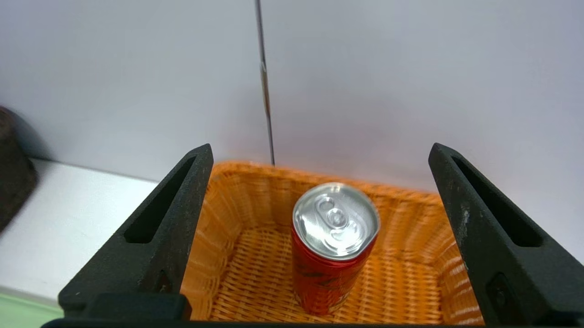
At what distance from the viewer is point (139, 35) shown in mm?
240

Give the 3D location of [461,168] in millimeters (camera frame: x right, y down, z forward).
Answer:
(59, 1, 103)

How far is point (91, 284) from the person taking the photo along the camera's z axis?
2.44 inches

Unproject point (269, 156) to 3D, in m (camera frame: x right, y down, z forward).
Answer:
(-0.027, -0.010, 0.319)

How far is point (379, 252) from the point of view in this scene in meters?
0.338

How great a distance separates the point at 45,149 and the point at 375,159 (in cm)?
44.2

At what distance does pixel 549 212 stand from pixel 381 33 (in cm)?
25.4

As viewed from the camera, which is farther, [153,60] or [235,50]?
[153,60]

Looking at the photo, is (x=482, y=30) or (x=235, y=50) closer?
(x=482, y=30)

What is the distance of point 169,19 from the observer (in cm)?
22.4

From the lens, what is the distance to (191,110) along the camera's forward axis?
29.1cm

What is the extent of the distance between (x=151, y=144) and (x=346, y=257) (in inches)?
10.65

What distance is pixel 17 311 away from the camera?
11.94 inches

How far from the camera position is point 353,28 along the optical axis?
0.655ft

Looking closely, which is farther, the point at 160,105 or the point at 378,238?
the point at 378,238

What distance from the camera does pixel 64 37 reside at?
257 mm

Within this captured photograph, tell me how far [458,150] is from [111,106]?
13.58 inches
